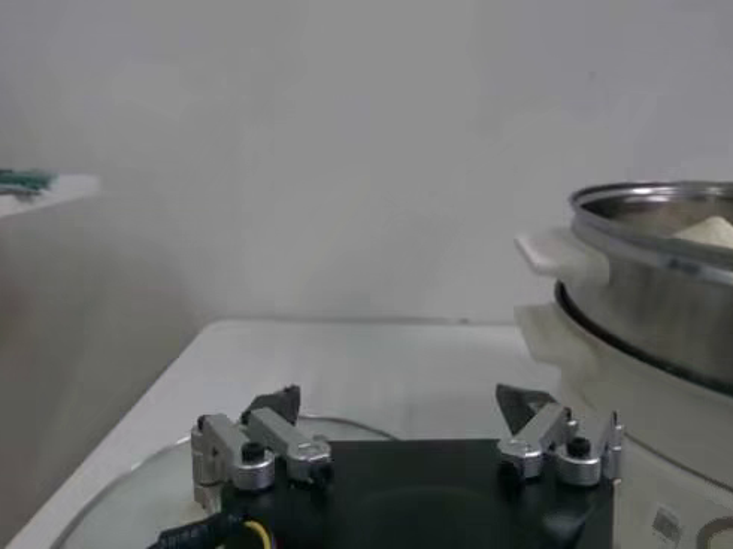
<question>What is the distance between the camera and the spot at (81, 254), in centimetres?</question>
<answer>69.0 cm</answer>
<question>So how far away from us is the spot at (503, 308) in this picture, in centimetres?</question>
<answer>67.4 cm</answer>
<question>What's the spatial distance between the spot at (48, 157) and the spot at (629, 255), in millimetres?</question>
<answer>698 mm</answer>
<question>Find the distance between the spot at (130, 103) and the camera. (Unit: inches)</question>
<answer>24.5 in</answer>
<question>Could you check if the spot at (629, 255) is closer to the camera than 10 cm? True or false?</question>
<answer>false</answer>
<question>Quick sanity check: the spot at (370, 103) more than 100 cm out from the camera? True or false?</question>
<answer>false</answer>
